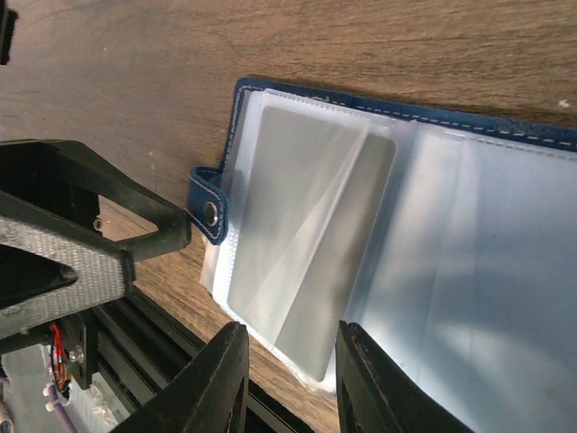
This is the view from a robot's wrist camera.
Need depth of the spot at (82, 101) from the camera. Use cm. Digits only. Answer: 27.3
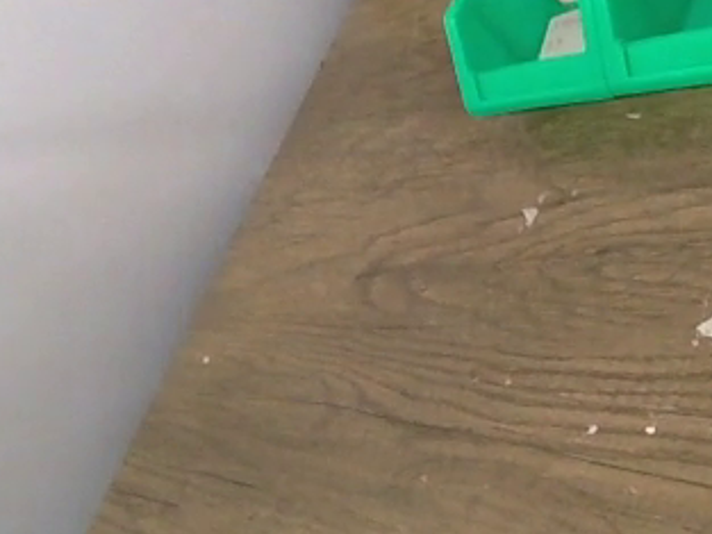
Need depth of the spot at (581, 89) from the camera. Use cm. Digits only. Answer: 52.3
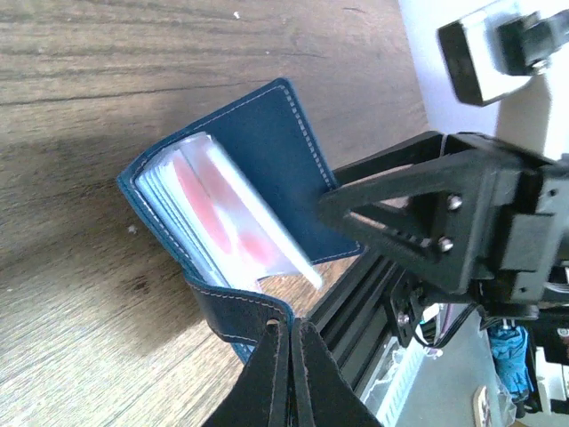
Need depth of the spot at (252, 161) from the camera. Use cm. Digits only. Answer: 17.4
